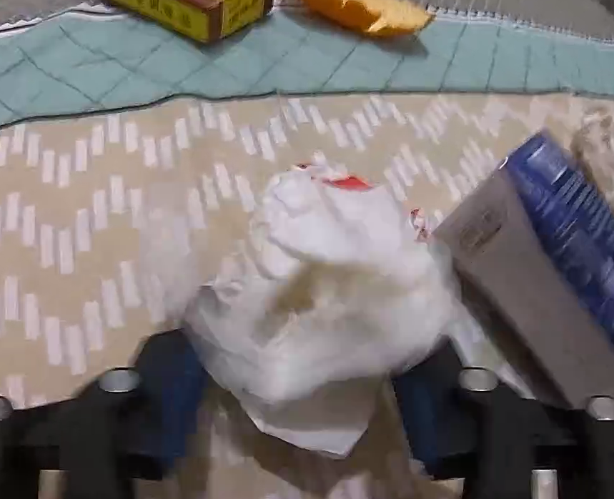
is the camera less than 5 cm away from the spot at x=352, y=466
no
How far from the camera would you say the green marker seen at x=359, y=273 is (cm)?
not found
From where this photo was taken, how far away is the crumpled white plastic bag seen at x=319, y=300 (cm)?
~9.1 cm
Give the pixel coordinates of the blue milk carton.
x=569, y=286
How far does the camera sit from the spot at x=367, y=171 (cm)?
~18.1 cm
